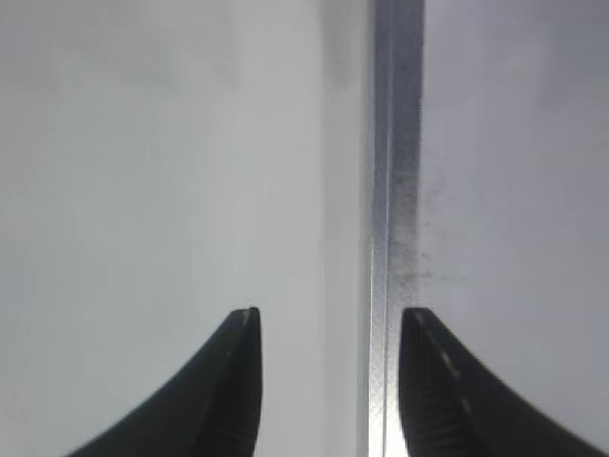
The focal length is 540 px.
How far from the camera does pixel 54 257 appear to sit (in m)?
0.20

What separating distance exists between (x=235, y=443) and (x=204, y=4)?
0.15 meters

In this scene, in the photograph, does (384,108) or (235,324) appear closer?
(235,324)

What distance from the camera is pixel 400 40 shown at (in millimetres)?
184

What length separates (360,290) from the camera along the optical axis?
0.21m

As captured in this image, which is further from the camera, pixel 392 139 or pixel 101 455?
pixel 392 139

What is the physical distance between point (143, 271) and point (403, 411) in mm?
123

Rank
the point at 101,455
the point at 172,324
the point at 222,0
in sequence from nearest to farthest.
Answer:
1. the point at 101,455
2. the point at 222,0
3. the point at 172,324

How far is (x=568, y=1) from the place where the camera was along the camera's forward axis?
0.592 feet

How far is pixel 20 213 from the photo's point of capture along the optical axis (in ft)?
0.66

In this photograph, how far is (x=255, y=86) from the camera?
19.1 cm

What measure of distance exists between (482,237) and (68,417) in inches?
6.80

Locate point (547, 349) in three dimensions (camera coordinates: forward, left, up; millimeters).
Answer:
(209, -93, -46)

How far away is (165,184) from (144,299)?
0.147 ft

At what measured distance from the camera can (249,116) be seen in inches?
7.61

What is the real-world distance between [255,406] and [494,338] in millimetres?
127

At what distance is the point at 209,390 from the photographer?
0.09 meters

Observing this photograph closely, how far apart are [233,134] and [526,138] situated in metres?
0.10

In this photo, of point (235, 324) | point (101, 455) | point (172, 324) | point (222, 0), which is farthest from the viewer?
point (172, 324)

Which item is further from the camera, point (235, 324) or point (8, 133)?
point (8, 133)

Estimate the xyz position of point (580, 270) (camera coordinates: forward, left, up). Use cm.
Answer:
(20.2, -10.3, -1.6)

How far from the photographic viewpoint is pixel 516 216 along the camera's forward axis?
0.20 m

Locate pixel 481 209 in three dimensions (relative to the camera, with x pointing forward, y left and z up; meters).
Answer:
(0.197, -0.064, 0.007)
